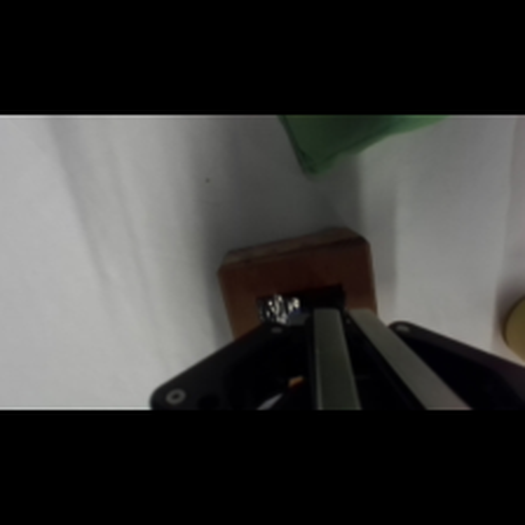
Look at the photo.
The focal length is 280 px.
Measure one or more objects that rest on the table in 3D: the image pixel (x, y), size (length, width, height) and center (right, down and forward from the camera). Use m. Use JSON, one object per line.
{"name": "brown wooden box", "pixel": [341, 256], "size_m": [0.088, 0.047, 0.041], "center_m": [0.021, 0.009, 0.183]}

